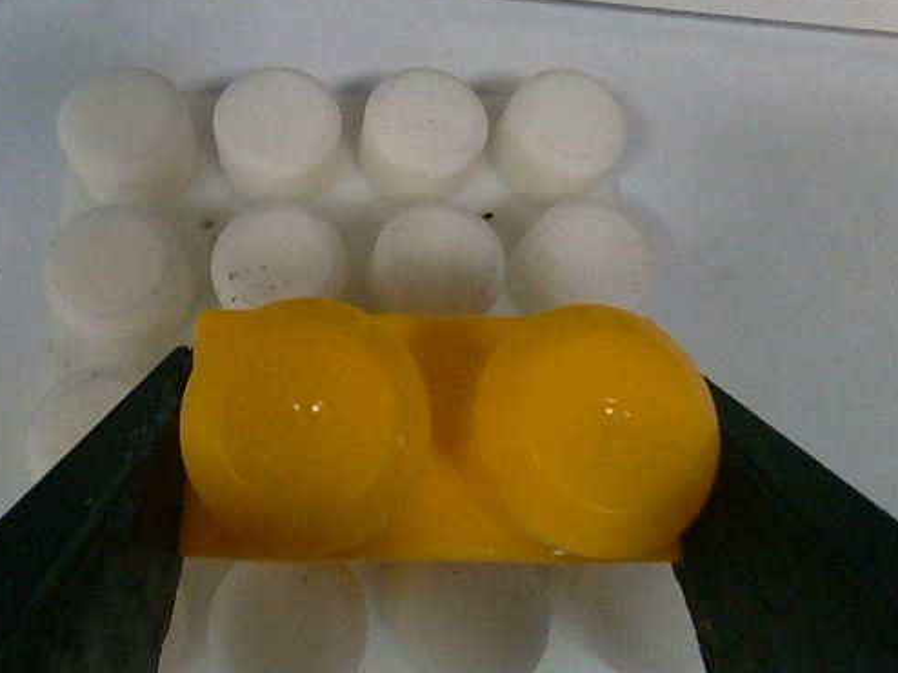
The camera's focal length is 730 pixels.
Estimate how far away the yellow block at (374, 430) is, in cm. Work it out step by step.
Actual size: about 5.7 cm
Edge pixels: (180, 429), (717, 433)
Size in the image = sqrt((717 - 180)^2 + (433 - 429)^2) = 537 px
Distance = focal length * actual size / size in the image = 730 * 5.7 / 537 = 7.7 cm
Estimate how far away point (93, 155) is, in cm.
14.2
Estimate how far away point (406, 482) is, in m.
0.074
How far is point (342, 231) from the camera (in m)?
0.158
